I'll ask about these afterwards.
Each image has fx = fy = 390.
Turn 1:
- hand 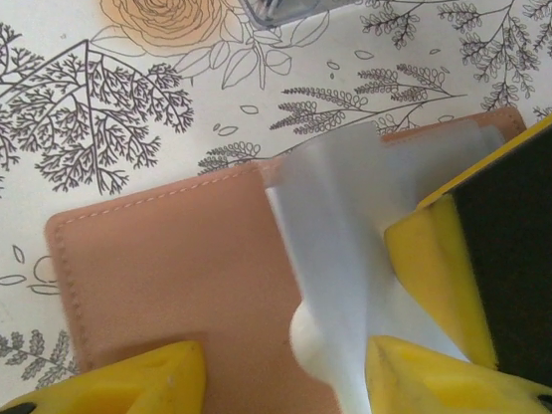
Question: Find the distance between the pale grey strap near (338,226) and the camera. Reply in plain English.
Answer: 0.113 m, roughly.

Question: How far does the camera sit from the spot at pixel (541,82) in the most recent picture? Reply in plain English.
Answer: Around 0.153 m.

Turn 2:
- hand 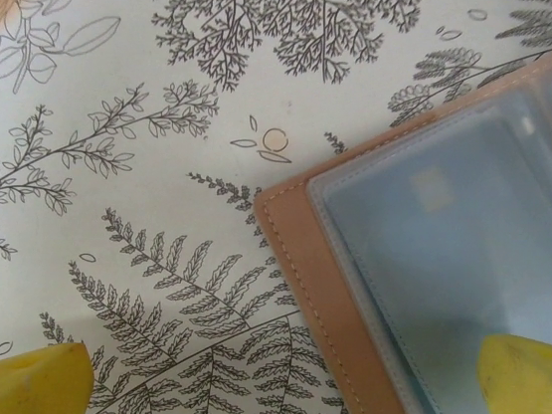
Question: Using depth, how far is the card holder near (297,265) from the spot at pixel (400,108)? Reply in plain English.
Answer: Around 0.056 m, point to point.

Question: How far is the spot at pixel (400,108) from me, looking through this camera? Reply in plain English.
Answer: Depth: 0.117 m.

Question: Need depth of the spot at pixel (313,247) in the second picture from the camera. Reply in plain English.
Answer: Around 0.113 m.

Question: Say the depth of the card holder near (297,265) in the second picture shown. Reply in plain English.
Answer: That's 0.114 m.

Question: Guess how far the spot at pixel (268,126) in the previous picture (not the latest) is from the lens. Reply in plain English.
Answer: Around 0.122 m.

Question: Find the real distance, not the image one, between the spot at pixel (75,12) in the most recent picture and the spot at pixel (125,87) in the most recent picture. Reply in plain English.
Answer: Roughly 0.031 m.

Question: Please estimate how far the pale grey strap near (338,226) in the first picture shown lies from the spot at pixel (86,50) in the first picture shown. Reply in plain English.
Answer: About 0.091 m apart.

